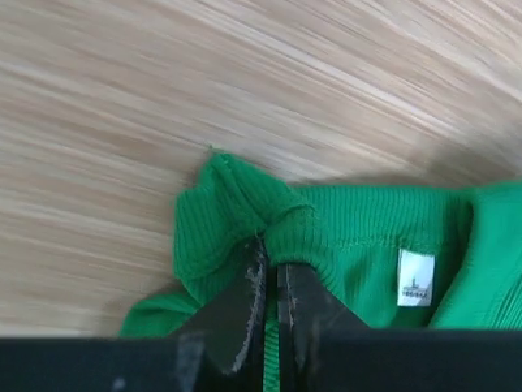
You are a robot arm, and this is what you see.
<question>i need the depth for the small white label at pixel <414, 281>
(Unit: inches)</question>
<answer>~6.8 inches</answer>
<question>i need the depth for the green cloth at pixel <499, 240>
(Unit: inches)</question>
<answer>~6.7 inches</answer>
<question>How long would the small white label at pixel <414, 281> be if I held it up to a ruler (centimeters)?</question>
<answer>~1.9 centimeters</answer>
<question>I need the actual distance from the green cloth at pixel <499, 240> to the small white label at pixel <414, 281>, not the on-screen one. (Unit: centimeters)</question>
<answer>~3.2 centimeters</answer>
